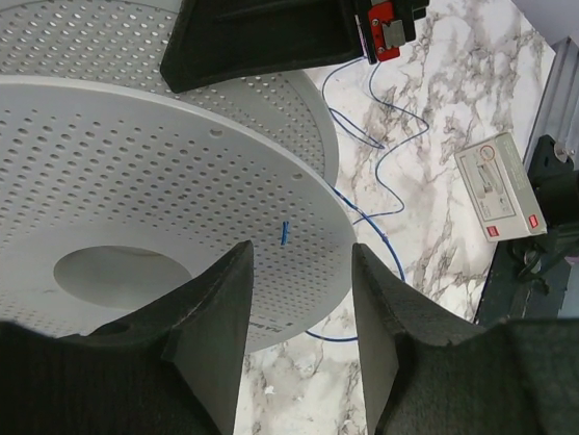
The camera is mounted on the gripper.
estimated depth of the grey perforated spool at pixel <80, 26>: 5.8 inches
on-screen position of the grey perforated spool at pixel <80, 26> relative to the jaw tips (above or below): above
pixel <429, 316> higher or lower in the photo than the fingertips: lower
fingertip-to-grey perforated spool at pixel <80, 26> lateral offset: 3.2 inches left
